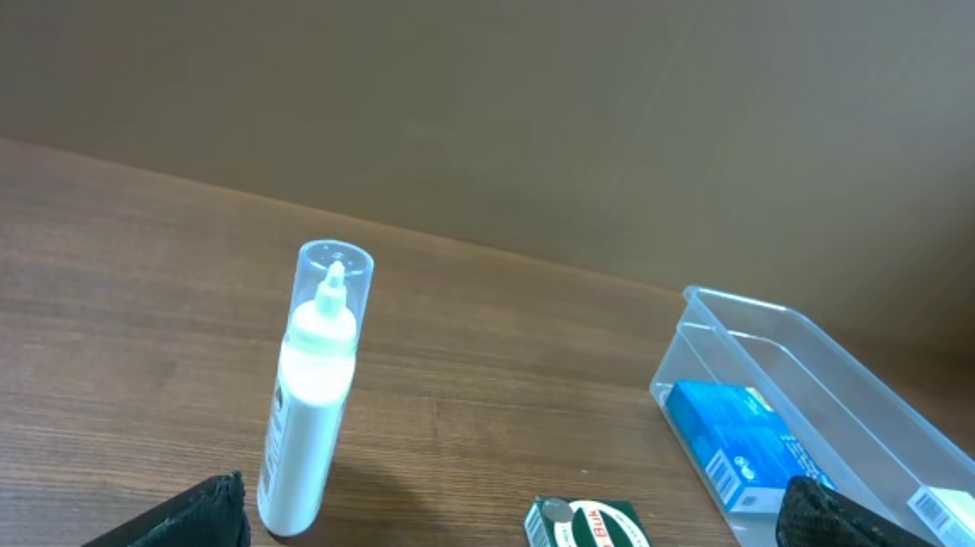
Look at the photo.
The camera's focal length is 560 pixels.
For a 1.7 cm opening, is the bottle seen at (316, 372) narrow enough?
no
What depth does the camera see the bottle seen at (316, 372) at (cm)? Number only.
21.9
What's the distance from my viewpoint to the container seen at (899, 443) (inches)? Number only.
15.2
